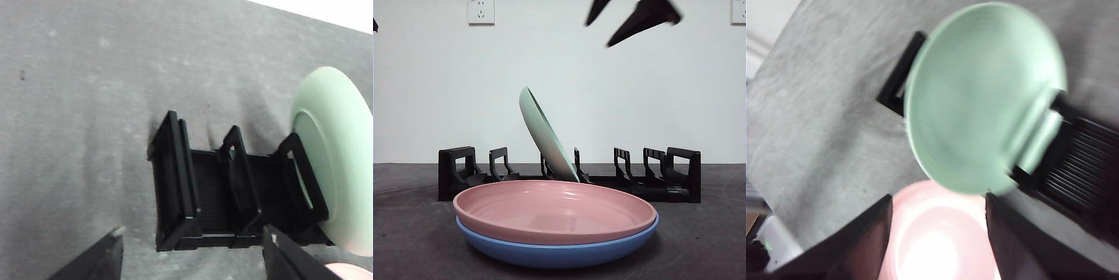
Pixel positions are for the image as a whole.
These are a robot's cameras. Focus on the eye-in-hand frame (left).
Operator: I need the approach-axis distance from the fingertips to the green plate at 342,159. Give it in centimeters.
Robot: Roughly 18.0 centimetres.
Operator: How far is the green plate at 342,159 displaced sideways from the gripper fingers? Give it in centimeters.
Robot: 12.5 centimetres to the right.
